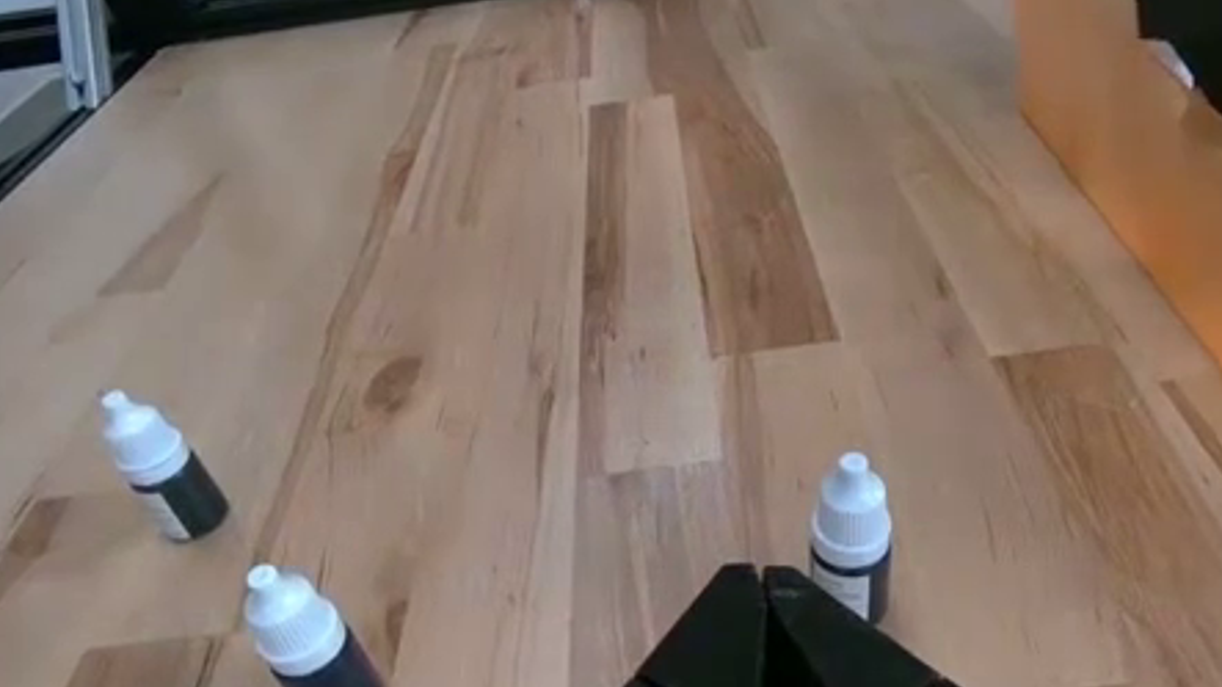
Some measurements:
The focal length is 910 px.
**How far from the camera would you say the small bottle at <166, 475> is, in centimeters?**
It's about 25.1 cm away.

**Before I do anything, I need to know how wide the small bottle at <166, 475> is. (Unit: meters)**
roughly 0.017 m

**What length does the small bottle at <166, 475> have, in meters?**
I make the small bottle at <166, 475> about 0.048 m.

